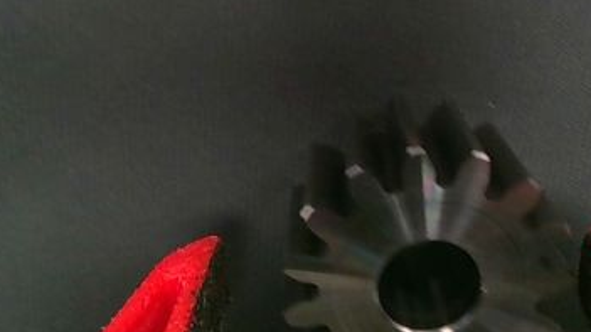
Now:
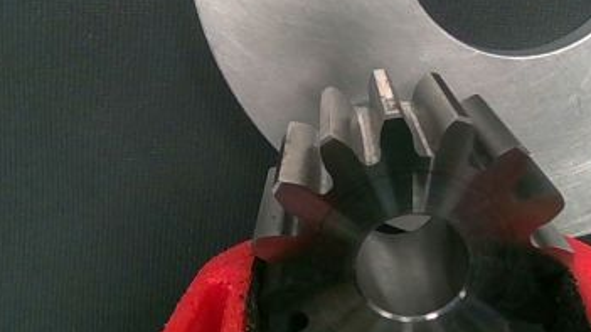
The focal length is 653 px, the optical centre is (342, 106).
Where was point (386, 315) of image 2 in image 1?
moved
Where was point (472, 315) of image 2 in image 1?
on the gripper
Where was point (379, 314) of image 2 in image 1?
moved
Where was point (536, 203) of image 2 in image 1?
on the gripper
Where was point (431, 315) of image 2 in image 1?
moved
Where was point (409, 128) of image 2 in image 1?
on the gripper
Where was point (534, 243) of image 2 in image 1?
on the gripper
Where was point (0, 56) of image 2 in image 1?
out of view
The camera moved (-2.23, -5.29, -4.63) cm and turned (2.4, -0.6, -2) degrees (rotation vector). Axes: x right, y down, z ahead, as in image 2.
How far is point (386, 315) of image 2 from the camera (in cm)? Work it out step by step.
In image 1: it moved, so can't triangulate
Estimated depth ≈ 8.7 cm
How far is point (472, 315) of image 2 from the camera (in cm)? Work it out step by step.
In image 1: it moves with the camera, so can't triangulate
Estimated depth ≈ 8.7 cm
